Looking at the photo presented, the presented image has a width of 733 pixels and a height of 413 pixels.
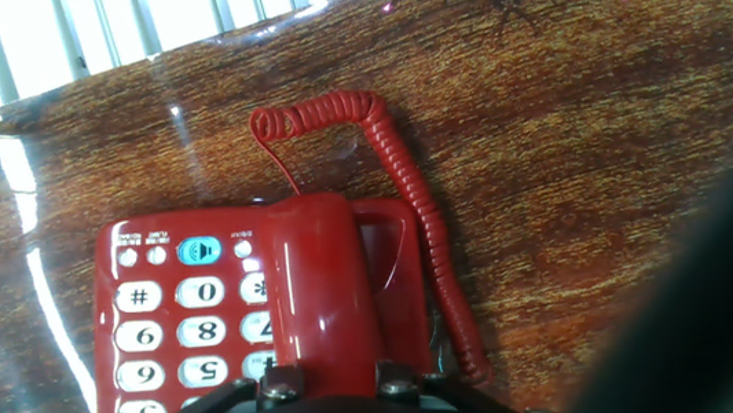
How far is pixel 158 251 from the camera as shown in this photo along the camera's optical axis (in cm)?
30.0

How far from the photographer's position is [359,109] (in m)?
0.309

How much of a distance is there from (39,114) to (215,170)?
0.314ft

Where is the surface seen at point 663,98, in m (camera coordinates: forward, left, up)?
(0.320, -0.150, 0.055)

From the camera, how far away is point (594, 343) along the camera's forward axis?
333 mm

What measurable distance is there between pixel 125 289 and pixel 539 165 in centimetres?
21.6

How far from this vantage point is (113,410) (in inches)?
11.60

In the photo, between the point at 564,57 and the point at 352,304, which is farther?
the point at 564,57

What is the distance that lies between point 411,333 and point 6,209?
0.731 ft

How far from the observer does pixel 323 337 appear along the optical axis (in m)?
0.251

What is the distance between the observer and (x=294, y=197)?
291mm

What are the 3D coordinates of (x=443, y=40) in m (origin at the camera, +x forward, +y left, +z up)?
(0.317, -0.039, 0.084)

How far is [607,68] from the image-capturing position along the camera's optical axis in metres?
0.318

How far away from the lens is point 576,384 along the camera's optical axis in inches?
13.30

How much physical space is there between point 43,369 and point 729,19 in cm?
40.2

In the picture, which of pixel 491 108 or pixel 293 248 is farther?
pixel 491 108

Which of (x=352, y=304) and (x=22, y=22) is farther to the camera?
(x=22, y=22)

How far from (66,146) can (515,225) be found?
238 millimetres

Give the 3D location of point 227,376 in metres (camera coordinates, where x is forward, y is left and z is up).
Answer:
(0.292, 0.065, -0.080)

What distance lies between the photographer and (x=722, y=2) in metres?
0.314

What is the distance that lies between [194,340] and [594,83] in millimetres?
236
